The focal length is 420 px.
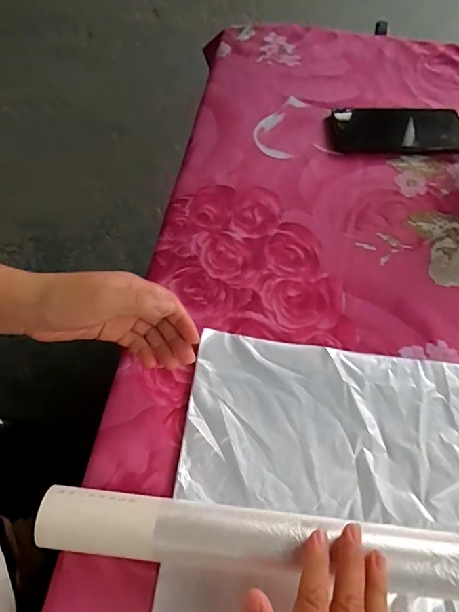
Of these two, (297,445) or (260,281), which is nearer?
(297,445)

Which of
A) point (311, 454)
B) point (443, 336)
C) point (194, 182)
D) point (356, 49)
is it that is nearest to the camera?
point (311, 454)

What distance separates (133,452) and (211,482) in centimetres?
6.8

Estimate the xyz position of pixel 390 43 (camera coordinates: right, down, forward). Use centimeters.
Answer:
(23.4, -38.0, 62.4)

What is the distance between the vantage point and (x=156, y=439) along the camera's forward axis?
33.8cm

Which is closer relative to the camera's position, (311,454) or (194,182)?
(311,454)

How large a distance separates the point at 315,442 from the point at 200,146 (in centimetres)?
36.6

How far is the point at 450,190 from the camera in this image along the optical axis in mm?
477

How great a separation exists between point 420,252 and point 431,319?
0.079 m

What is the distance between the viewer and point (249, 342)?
0.380 metres

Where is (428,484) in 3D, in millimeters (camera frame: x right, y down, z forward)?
(154, 138, 321)

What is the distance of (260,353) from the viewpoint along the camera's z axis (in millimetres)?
376

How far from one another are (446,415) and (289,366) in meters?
0.136

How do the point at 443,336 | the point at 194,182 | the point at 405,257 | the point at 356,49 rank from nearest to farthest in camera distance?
1. the point at 443,336
2. the point at 405,257
3. the point at 194,182
4. the point at 356,49

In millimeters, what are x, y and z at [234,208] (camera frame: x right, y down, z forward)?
(5, -107, 470)

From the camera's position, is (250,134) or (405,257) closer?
(405,257)

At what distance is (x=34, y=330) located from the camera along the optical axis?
1.004ft

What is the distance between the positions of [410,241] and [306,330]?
157 mm

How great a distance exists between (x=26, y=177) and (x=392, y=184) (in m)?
1.311

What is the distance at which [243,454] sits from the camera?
330 mm

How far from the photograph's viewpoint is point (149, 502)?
28.6 cm

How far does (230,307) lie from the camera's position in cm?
40.4

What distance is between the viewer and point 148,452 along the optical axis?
0.334 meters
